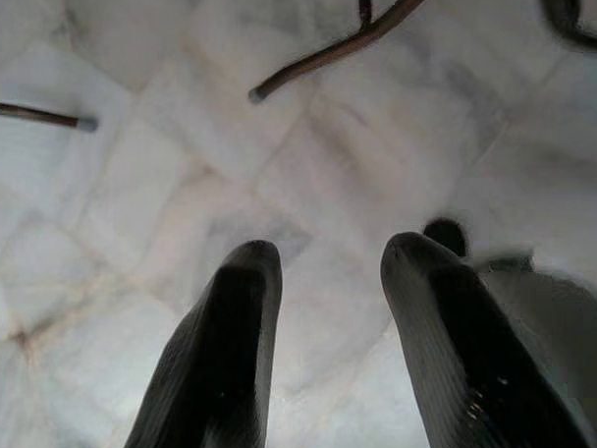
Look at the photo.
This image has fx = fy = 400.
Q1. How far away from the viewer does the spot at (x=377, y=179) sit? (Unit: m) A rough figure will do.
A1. 0.66

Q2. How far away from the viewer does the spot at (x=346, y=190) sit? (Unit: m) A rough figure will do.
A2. 0.67

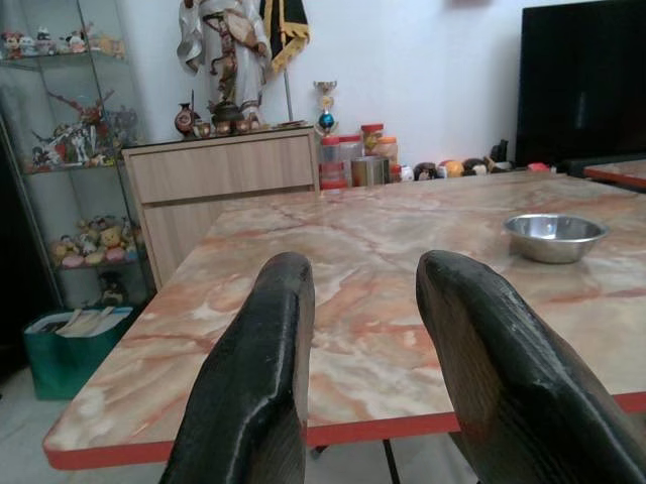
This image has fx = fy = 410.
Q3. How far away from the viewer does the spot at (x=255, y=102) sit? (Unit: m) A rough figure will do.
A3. 1.50

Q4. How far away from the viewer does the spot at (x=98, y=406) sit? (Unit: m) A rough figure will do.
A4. 0.33

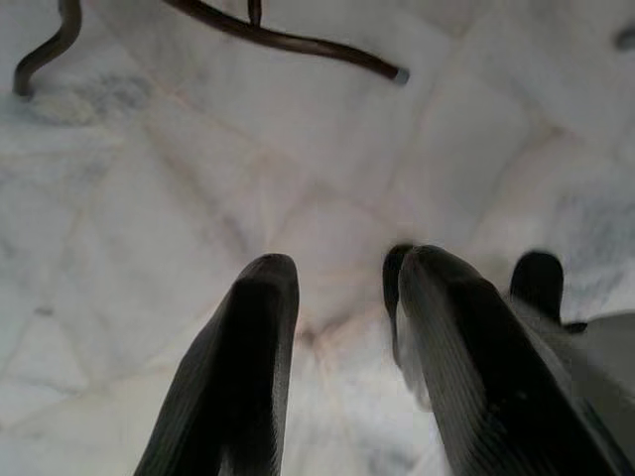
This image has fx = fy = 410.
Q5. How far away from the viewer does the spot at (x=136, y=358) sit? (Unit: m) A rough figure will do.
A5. 0.70

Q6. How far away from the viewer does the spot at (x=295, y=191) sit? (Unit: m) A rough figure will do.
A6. 0.67

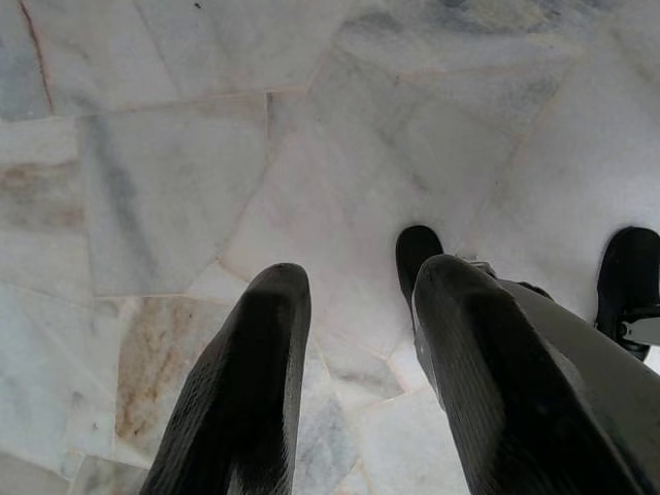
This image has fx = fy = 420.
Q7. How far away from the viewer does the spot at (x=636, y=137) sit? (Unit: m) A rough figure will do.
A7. 0.59

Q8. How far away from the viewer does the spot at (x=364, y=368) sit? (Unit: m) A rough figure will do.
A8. 0.68

